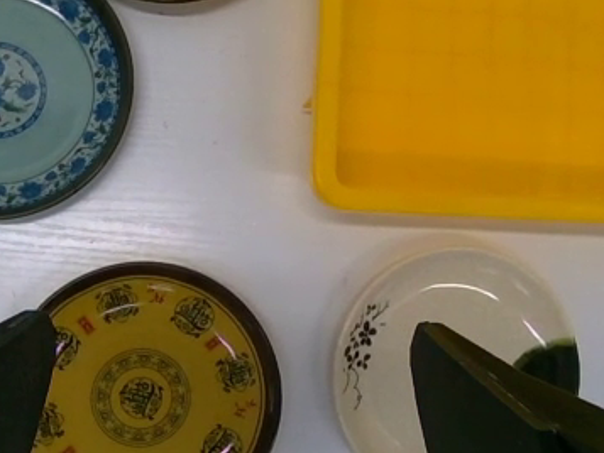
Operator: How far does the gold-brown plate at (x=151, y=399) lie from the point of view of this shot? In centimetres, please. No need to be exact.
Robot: 37 centimetres.
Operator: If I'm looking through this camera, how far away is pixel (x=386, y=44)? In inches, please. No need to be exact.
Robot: 16 inches.
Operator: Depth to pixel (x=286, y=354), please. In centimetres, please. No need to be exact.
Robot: 39 centimetres.
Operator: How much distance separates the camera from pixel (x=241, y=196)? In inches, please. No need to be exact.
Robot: 15 inches.
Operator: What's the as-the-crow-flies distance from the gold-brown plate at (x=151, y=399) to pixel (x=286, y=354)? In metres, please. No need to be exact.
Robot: 0.08 metres.
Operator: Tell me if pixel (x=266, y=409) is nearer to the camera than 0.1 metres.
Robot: No.
